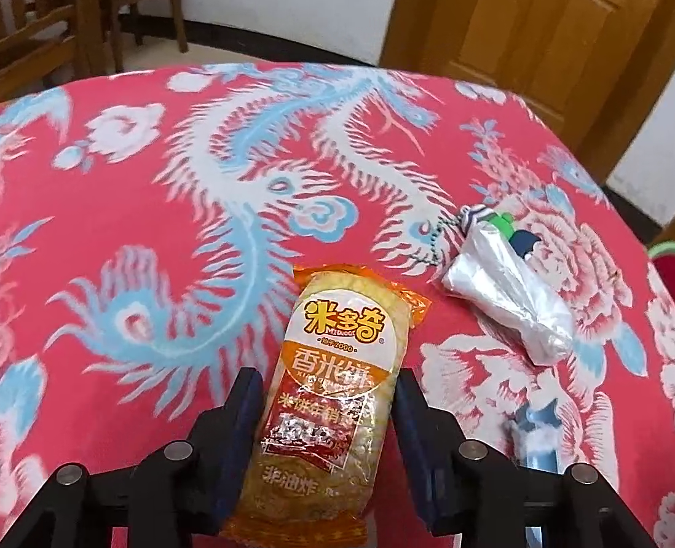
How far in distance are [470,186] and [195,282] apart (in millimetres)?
184

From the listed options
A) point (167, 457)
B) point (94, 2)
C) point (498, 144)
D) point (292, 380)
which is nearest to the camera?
point (167, 457)

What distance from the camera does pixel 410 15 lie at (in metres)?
1.101

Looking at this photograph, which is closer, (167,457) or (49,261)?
(167,457)

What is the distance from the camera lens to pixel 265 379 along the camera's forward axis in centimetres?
14.2

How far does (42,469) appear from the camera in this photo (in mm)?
99

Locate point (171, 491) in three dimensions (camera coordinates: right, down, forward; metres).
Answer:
(-0.033, 0.043, 0.062)

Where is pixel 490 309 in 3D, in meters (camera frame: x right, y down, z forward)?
(0.071, 0.016, 0.166)

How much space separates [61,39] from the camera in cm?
66.0

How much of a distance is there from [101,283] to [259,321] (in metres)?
0.078

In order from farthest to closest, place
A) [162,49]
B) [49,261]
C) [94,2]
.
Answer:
1. [162,49]
2. [94,2]
3. [49,261]

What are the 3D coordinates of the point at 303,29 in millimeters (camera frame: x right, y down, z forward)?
(-132, -1011, 1328)

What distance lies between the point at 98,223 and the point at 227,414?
14.2cm

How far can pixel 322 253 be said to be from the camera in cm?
18.4

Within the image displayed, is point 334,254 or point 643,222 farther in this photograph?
point 643,222

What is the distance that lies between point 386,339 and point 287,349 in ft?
0.104

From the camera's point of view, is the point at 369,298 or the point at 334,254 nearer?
the point at 369,298

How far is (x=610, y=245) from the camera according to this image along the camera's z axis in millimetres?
241

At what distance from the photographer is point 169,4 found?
1.377 m

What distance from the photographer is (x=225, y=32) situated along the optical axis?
4.765 ft

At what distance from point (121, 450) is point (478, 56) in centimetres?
163.8

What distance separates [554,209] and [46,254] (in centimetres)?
32.8

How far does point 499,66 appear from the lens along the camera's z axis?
4.154ft
